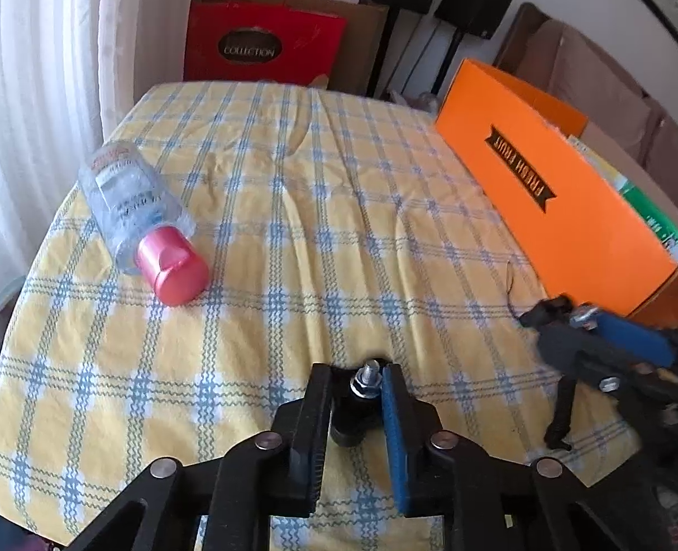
Which one is more distant from the lens: the spot at pixel (617, 121) or the spot at pixel (357, 383)? Return JSON. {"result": "spot at pixel (617, 121)"}
Which one is more distant from the lens: the spot at pixel (243, 469) or the spot at pixel (464, 37)? Return JSON. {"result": "spot at pixel (464, 37)"}
Which one is more distant from the lens: the spot at pixel (577, 126) or the spot at pixel (313, 485)? Return JSON. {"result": "spot at pixel (577, 126)"}
How far does the camera sit from the spot at pixel (178, 182)? Use millimeters. Return JSON. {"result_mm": 197}
